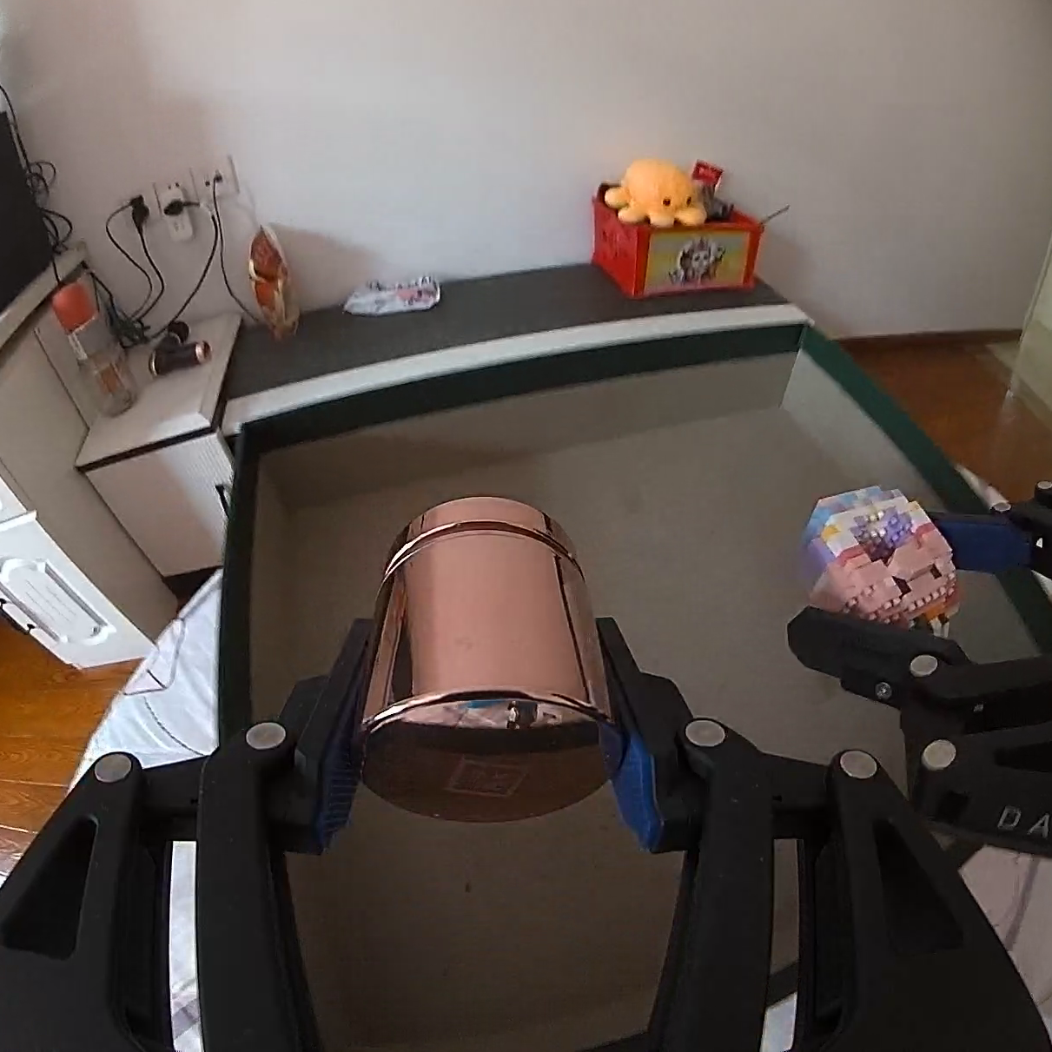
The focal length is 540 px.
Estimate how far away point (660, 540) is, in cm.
21.7
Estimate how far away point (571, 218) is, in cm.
106.7
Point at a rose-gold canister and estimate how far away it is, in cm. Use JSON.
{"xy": [486, 662], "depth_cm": 8.0}
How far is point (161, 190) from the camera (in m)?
0.798
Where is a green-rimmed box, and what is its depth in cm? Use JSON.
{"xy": [234, 582], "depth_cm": 15.8}
